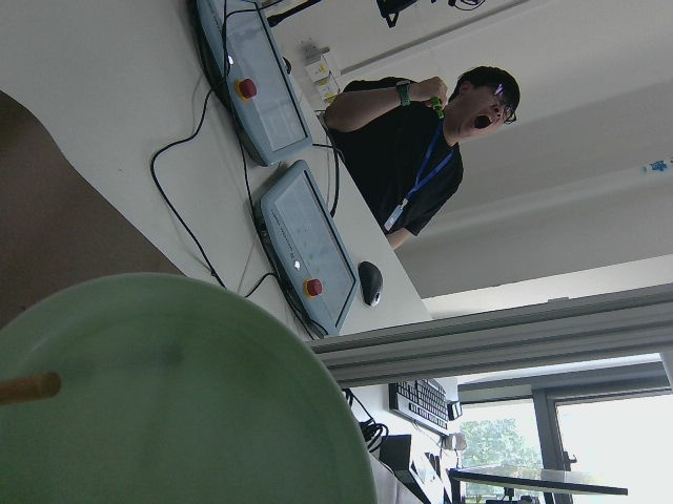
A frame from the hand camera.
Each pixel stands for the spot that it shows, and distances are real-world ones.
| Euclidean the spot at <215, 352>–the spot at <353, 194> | 1076 mm |
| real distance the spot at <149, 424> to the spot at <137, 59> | 578 mm |
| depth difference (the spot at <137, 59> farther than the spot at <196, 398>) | 441 mm |
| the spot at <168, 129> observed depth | 658 mm |
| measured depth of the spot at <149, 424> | 189 mm |
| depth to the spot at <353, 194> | 1250 mm |
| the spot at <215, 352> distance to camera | 195 mm |
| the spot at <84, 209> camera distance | 385 mm |
